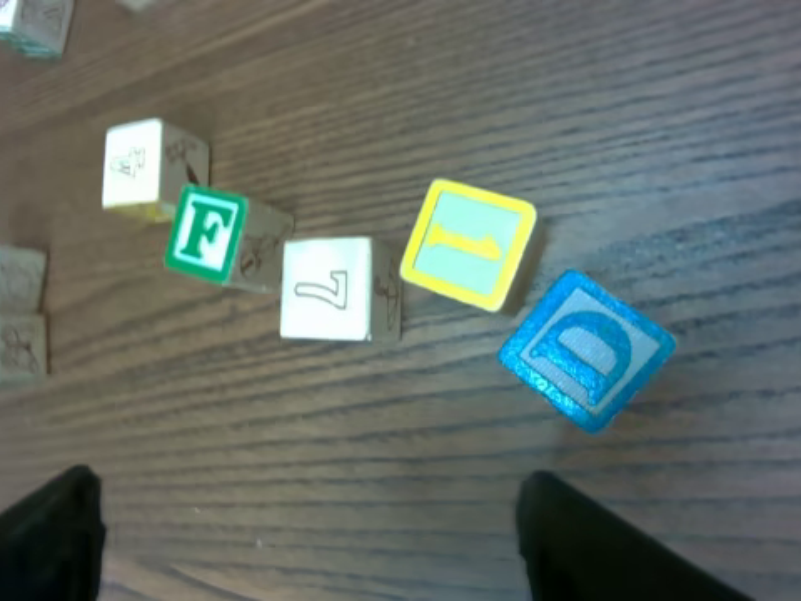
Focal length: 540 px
### Suppose this photo were printed on window glass so it reads correctly from indoors. Seen from outdoors, is the cream cube at (341, 297) to the left or right of the blue end block at (586, 351)?
right

### To get the cream cube at (341, 297) sliding toward the yellowish cube at (474, 226), which side of it do I hit, right or left, camera view?
left

### Which half of the picture would contain the blue end block at (586, 351), right or left, after a flip that keeps the top and bottom edges where they are?
left

